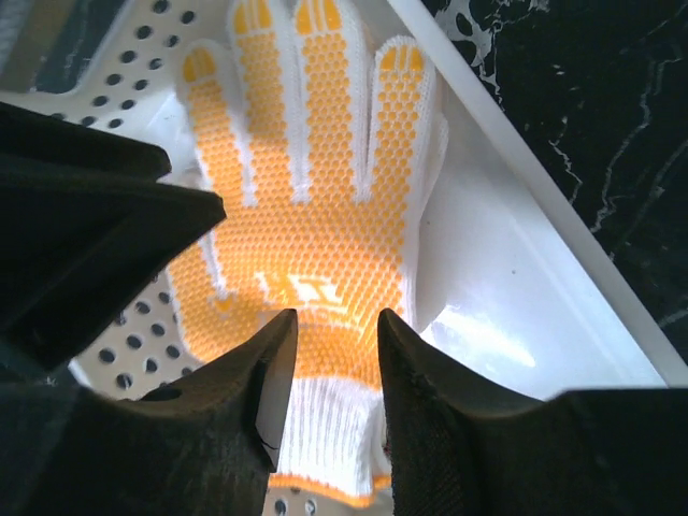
**Question:** Please tell me the depth of the spot at pixel (10, 172) as seen from the camera. Use centimetres. Digits only.
**Answer:** 10.2

**Question:** Quick one: the spot at pixel (558, 176) nearer the lens than the spot at pixel (512, 378)?
**Answer:** Yes.

**Question:** What's the distance to the spot at pixel (102, 115) from the camera position (centimetres)? Digits only.
**Answer:** 21.8

**Question:** Report the depth value at the spot at pixel (613, 162). Use centimetres. Digits only.
**Answer:** 16.2

**Question:** How far off is the spot at pixel (272, 45) from whoever took this picture (centimetres)? Digits only.
**Answer:** 17.2

**Question:** Distance of the spot at pixel (257, 189) from camera < 10 centimetres?
**Answer:** No.

